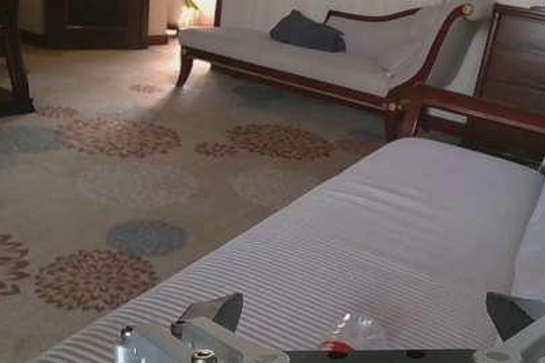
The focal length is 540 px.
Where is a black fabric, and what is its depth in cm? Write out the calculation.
Location: (296, 30)
Edges: (277, 23), (343, 39)
Size in the image = sqrt((343 - 277)^2 + (39 - 23)^2) = 68 px
Actual size ≈ 45.0 cm
Distance = focal length * actual size / size in the image = 540 * 45.0 / 68 = 357.4 cm
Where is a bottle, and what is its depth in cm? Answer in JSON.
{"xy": [356, 331], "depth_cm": 56.4}
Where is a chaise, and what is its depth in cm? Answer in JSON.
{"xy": [408, 48], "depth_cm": 303.0}
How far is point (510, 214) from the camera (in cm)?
113.7
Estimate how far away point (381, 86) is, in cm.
298.0
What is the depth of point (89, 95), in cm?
297.1
